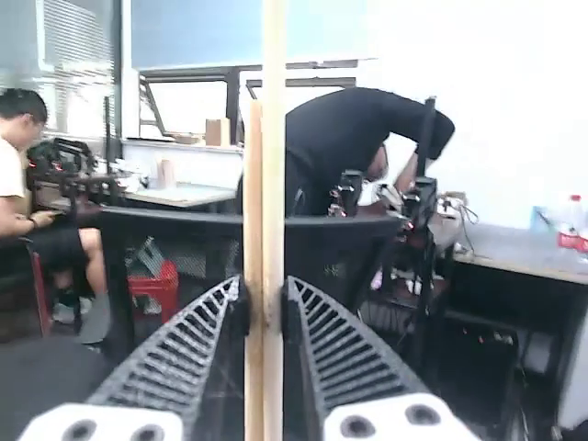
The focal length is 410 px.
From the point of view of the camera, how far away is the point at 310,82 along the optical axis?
7.063 feet

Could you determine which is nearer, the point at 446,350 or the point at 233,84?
the point at 446,350

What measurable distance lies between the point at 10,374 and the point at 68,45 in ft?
8.725

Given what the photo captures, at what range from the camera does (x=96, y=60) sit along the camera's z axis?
270.3cm

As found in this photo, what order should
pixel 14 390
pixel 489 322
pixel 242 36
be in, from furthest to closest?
pixel 242 36 > pixel 489 322 > pixel 14 390

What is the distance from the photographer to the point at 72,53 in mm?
2629

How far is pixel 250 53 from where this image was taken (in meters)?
2.351

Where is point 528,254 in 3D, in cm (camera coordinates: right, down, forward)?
(74.8, 11.4, 138.4)

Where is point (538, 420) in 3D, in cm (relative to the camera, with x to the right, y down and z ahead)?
(83.4, 70.8, 146.9)

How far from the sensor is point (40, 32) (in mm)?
2513

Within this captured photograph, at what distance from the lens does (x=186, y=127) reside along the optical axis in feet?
8.589

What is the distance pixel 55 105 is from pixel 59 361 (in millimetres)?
2537

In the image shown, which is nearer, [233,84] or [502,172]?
[502,172]

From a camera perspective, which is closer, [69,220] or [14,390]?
[14,390]

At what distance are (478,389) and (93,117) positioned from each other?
8.929ft

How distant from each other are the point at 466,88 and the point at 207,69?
4.922 feet

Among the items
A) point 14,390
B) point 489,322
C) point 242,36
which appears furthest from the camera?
point 242,36

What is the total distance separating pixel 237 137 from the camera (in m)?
2.478

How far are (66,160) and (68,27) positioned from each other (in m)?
1.227

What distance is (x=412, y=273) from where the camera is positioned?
119.2 centimetres

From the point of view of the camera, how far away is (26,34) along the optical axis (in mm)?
2489

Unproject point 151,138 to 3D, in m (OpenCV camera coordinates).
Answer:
(-0.990, -0.536, 2.695)

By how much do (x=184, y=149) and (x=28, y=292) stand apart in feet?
3.764
